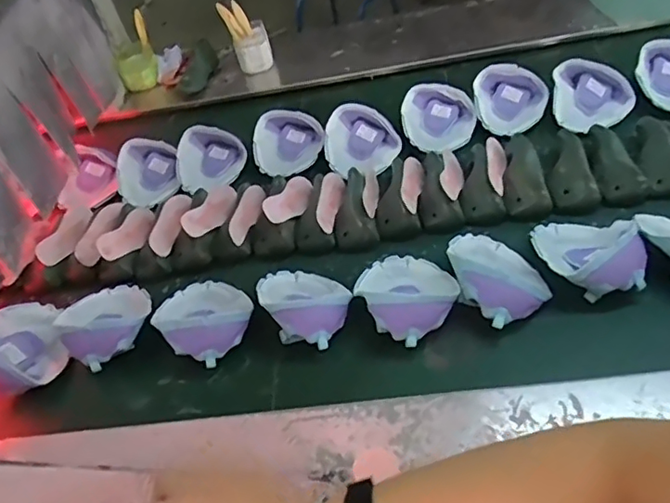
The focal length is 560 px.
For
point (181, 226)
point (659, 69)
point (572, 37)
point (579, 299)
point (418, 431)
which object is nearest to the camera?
point (418, 431)

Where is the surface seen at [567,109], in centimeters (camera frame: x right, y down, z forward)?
(43.2, -26.5, 104.6)

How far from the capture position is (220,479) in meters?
0.43

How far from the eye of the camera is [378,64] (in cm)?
133.3

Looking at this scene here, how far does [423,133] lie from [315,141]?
0.689 feet

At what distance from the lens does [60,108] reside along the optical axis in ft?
3.58

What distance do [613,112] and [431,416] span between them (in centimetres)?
73.2

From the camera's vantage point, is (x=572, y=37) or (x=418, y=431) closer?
(x=418, y=431)

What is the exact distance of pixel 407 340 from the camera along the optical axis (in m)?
0.74

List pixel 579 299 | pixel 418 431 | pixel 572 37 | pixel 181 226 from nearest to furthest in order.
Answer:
pixel 418 431 → pixel 579 299 → pixel 181 226 → pixel 572 37

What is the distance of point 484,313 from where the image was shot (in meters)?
0.74

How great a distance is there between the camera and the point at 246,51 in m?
1.31

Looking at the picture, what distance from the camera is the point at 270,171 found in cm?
107.5

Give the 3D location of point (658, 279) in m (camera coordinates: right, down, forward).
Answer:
(0.432, 0.038, 0.750)

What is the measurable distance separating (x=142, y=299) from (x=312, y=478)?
41.5cm

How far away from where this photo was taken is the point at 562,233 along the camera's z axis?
858 millimetres

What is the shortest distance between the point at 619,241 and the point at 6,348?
0.88 m

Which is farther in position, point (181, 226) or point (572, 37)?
point (572, 37)

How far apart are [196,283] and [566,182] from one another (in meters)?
0.61

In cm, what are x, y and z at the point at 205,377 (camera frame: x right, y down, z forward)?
(-18.1, 17.6, 78.7)

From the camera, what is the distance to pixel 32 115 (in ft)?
3.19

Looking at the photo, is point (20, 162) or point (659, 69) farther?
point (659, 69)

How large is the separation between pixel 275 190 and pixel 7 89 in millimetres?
465
